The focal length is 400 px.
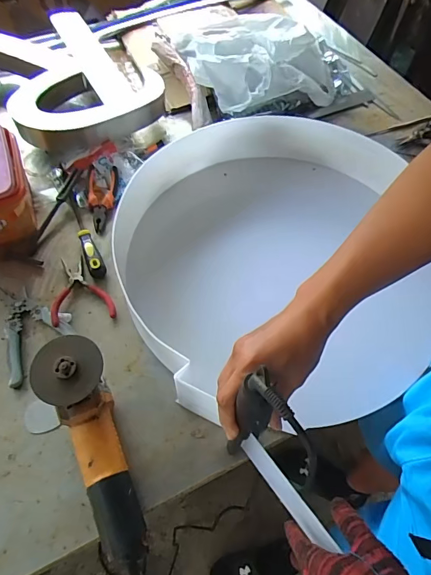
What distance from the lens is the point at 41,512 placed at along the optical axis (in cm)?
53.1

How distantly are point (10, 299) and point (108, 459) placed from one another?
1.109 ft

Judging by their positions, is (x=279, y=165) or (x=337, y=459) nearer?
(x=279, y=165)

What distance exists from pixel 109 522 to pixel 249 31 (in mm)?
1018

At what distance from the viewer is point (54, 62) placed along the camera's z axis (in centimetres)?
89.4

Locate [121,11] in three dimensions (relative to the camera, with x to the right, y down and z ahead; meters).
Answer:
(-0.263, -0.770, 1.120)

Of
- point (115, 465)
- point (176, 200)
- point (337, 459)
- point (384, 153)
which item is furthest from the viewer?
point (337, 459)

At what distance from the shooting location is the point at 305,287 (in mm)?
424

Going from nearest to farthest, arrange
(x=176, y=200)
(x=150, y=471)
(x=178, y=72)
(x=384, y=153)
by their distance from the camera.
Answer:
(x=150, y=471) < (x=384, y=153) < (x=176, y=200) < (x=178, y=72)

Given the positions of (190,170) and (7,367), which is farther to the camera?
(190,170)

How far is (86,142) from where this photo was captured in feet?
2.745

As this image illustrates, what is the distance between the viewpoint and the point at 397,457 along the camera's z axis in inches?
21.16

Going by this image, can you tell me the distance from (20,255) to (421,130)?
2.968ft

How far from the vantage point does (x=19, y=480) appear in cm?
55.0

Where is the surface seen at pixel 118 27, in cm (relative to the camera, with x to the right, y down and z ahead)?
(-26.2, -70.4, 108.6)

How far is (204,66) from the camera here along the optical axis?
0.856 m

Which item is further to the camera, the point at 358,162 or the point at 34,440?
the point at 358,162

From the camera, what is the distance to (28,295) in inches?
26.92

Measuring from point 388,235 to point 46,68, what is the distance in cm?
86.3

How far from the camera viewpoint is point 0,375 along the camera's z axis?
0.623 m

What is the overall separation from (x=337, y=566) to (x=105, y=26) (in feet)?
4.117

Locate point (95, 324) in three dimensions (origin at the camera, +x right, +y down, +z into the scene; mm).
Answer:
(-201, 61, 673)

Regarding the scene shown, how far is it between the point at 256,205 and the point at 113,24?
66.0 cm
